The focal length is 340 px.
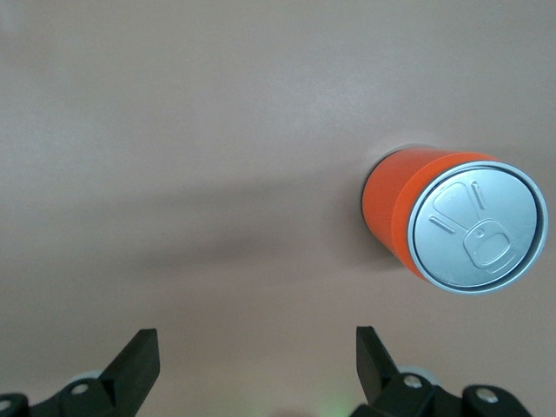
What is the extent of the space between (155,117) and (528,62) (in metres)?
0.623

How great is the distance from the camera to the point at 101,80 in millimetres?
556

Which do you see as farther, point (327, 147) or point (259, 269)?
point (259, 269)

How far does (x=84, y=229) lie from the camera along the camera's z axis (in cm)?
61.2

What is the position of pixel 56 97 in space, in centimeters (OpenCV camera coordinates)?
(-37.8, -19.0, 56.3)

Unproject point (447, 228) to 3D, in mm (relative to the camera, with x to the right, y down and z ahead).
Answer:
(198, 23, 395)

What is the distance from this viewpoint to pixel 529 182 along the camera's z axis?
1.255 ft

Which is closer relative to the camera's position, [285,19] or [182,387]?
[285,19]

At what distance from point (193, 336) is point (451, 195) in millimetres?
528

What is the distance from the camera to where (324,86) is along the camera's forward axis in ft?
1.821

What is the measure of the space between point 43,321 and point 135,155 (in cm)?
38.5

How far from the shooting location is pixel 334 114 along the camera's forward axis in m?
0.565

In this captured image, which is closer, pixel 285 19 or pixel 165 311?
pixel 285 19

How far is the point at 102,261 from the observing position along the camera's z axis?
24.61 inches

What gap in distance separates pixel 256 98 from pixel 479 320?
1.925 ft

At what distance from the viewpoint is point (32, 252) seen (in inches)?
24.49

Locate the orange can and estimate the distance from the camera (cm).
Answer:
(456, 226), 39.4 cm

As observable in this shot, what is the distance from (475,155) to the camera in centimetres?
40.0
